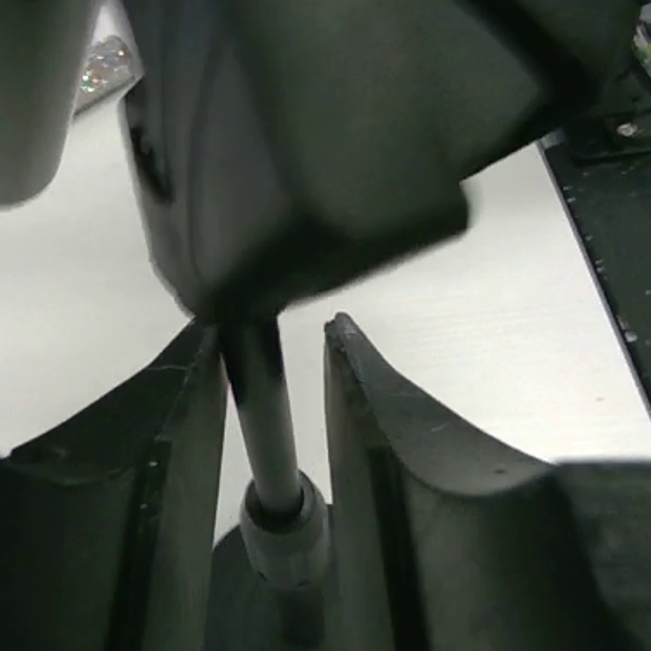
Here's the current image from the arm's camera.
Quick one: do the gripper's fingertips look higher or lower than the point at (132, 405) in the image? higher
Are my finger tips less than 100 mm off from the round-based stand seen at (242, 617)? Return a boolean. false
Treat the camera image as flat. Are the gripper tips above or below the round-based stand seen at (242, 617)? above
